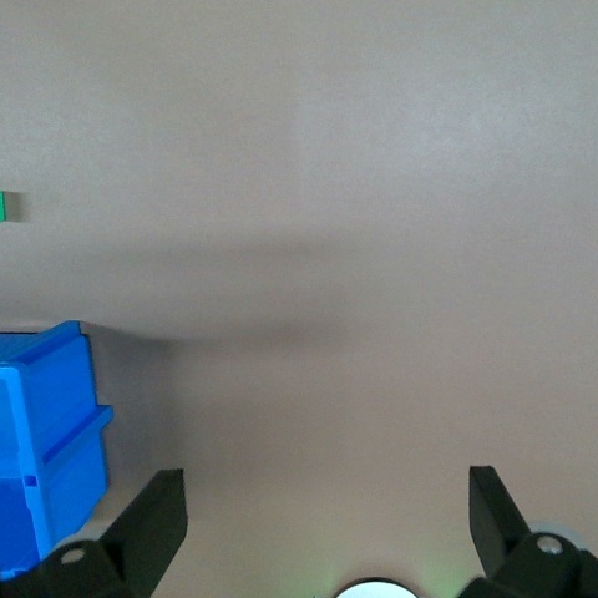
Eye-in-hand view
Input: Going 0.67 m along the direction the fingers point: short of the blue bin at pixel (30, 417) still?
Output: No.
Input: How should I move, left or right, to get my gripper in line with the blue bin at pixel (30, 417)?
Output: Left.
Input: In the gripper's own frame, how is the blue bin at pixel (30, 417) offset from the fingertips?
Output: Left: 0.310 m, down: 0.090 m, forward: 0.300 m.
